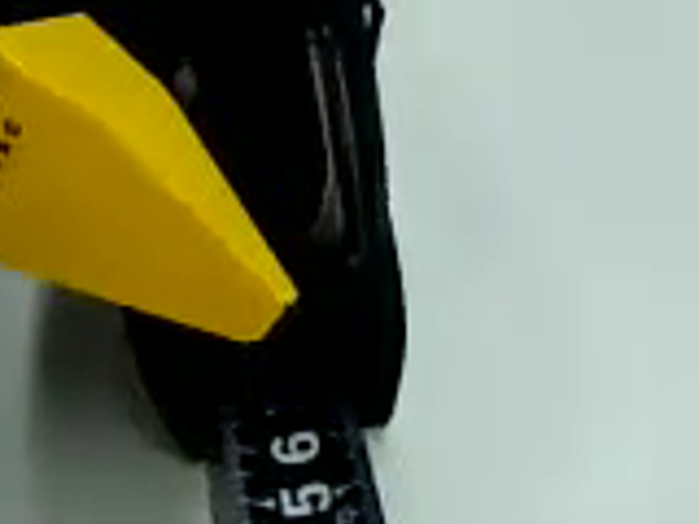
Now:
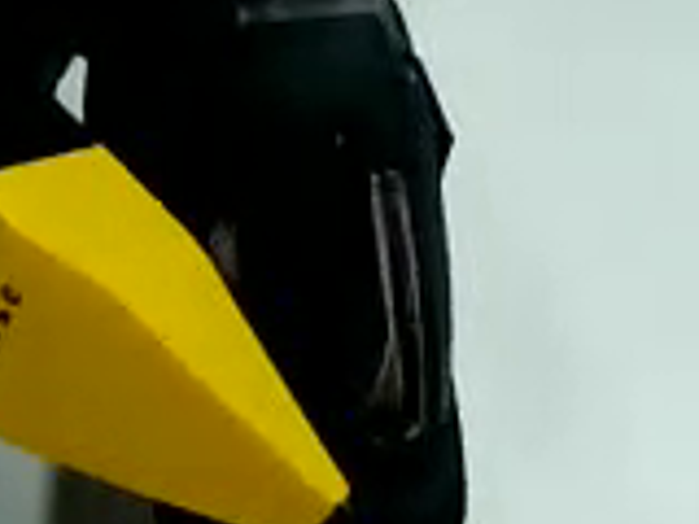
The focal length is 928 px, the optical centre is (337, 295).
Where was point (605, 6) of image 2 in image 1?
out of view
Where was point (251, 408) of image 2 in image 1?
[210, 214]
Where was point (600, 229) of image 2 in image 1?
[538, 110]
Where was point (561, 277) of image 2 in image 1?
[501, 151]
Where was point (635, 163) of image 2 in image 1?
[573, 54]
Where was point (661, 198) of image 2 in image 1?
[596, 83]
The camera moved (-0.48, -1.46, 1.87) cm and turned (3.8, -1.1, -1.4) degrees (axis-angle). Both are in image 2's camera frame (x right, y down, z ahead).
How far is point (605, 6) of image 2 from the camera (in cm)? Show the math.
Match in image 1: out of view, so can't triangulate
Depth by eye ≈ 28.0 cm
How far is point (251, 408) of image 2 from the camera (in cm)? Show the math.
Match in image 1: (210, 214)
Lens distortion: small
Corrected for the turn = (210, 214) rotated by (-3.8, 1.1, 1.4) degrees = (230, 273)
Parallax in y = 273 - 408 = -135 px
Pixels from centre = 273 - 295 = -22 px
Depth = (focal length * move down - pixels from centre * move ahead) / parallax = (928 * (-1.46) - (-22) * 1.87) / (-135) = (-1354.88 - (-41.14)) / (-135) = -1313.74 / (-135) = 9.7 cm
